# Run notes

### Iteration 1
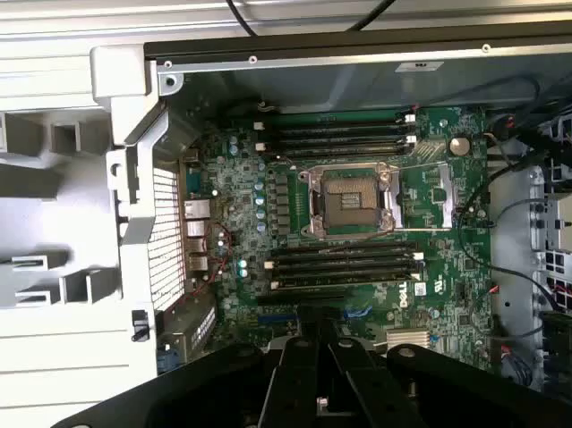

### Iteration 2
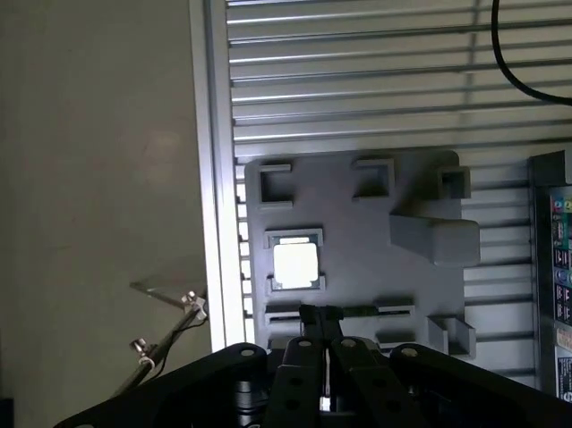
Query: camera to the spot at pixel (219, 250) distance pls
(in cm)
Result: 36.8 centimeters
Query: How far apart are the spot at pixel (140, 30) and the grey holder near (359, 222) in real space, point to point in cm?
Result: 122.6 centimeters
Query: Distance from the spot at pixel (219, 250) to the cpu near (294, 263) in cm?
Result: 8.3 centimeters
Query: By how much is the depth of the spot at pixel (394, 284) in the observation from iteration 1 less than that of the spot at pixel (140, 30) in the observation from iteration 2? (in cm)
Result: 86.0 centimeters
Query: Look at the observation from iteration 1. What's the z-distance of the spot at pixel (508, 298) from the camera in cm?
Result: 37.6 centimeters
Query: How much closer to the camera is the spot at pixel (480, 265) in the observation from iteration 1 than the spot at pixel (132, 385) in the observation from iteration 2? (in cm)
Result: 11.8 centimeters
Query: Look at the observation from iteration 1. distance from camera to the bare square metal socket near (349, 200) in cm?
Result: 35.5 centimeters
